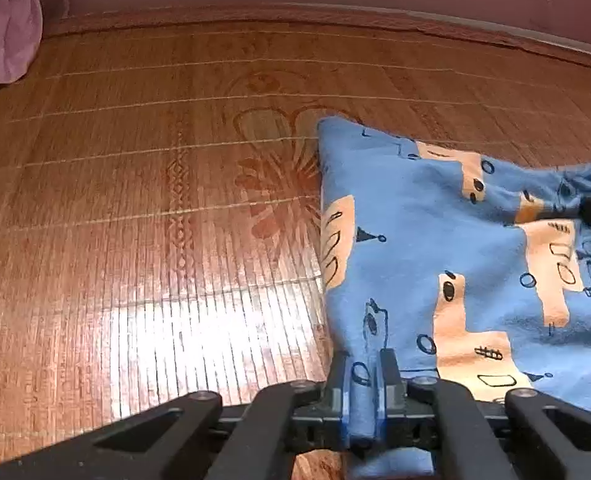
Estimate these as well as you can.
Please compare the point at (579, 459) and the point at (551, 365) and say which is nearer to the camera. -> the point at (579, 459)
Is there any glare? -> Yes, a bright patch on the mat.
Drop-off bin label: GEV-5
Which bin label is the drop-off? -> The drop-off bin is labelled GEV-5.
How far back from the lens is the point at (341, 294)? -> approx. 18.4 cm
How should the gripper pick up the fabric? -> Pinch a folded edge gently and lift slowly so the cloth doesn't snag or slip.
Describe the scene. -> A piece of blue fabric with light orange shapes and black doodle-like marks lies on a brown woven-looking mat. Dark gripper fingers reach in from the bottom edge over the cloth. A bit of pink material shows in the top left corner.
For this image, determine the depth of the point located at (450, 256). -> approx. 20.1 cm
